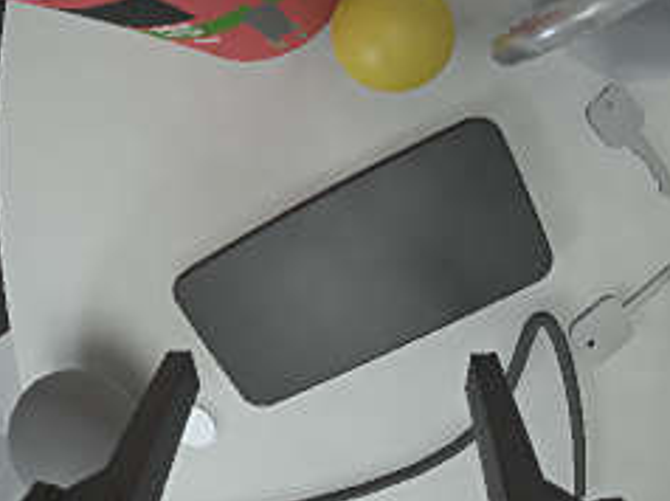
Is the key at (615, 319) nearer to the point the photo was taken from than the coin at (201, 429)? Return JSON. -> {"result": true}
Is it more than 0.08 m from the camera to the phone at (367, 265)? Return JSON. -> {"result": true}
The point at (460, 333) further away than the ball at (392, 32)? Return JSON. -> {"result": true}
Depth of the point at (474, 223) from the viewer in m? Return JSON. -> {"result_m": 0.170}
